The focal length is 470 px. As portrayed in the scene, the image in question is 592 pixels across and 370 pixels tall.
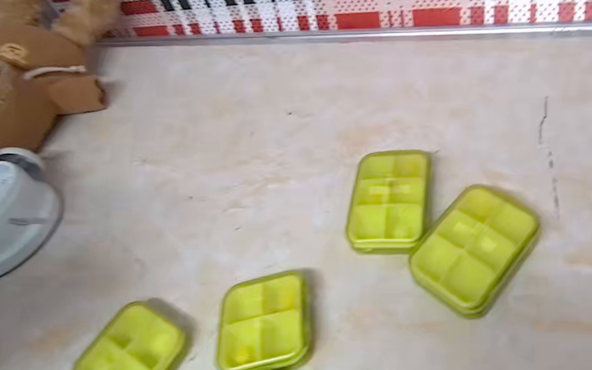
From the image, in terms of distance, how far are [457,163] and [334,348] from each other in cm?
19.7

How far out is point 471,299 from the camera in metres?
0.323

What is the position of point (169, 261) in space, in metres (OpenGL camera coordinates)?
(-0.112, -0.067, -0.474)

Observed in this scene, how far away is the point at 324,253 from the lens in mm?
418

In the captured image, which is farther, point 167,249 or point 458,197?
point 167,249

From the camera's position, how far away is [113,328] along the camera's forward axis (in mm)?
421

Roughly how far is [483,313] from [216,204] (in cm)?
28.6

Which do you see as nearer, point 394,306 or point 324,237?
point 394,306

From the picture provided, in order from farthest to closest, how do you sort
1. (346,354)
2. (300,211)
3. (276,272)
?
(300,211), (276,272), (346,354)

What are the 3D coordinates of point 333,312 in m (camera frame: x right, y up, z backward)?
(0.034, -0.095, -0.379)

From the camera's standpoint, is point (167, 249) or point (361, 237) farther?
point (167, 249)

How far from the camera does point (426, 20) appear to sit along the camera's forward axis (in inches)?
24.64

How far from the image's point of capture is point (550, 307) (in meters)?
0.317

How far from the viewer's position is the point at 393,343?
34.6 centimetres

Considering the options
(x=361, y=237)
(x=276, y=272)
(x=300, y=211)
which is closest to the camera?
(x=361, y=237)

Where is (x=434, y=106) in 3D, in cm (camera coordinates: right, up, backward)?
(15.4, 8.0, -49.3)

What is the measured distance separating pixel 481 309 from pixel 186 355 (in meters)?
0.237

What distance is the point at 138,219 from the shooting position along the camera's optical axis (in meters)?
0.528

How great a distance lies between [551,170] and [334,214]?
203 mm

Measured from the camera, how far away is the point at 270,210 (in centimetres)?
47.4

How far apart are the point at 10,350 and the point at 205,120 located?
28.5 centimetres

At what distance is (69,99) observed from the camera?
0.676 m

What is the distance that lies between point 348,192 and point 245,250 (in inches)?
4.26
